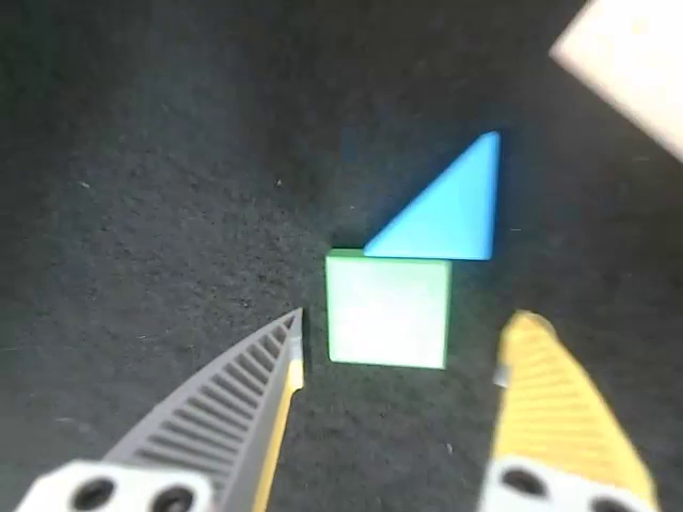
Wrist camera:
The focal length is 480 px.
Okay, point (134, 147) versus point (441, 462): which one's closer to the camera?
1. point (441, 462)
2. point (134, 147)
2
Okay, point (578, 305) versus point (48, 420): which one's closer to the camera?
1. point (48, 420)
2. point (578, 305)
2
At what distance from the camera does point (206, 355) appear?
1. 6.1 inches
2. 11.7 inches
1
